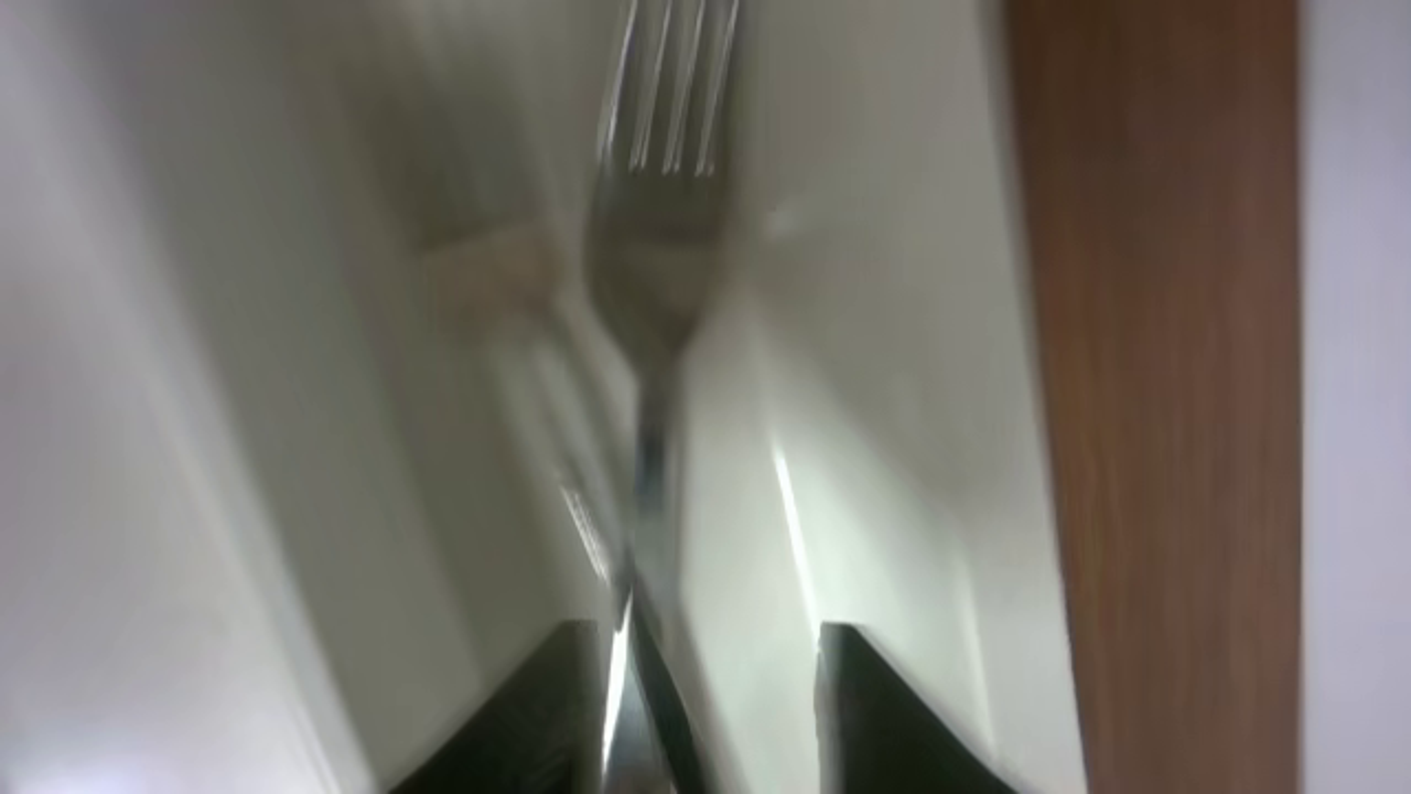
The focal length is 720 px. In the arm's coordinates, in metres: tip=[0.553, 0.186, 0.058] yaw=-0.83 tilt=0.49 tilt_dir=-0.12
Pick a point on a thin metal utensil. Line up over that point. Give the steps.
Thin metal utensil: at (664, 153)
Spot straight below the gripper: (594, 530)
Offset right in the picture ≈ 0.013 m
Offset up in the picture ≈ 0.076 m
Picture right, in the arm's axes = (cos(yaw), sin(yaw)) = (cos(-0.83), sin(-0.83)) = (0.675, -0.738)
Picture up, in the arm's axes = (-sin(yaw), cos(yaw)) = (0.738, 0.675)
Move = offset right × picture right + offset up × picture up = 0.013 × (0.675, -0.738) + 0.076 × (0.738, 0.675) = (0.065, 0.042) m
Goal = tip + move = (0.553, 0.186) + (0.065, 0.042) = (0.618, 0.228) m
Distance to move = √(0.065² + 0.042²) = 0.077 m
Lined up already (within 0.02 m)? 0.077 ≥ 0.02, so no
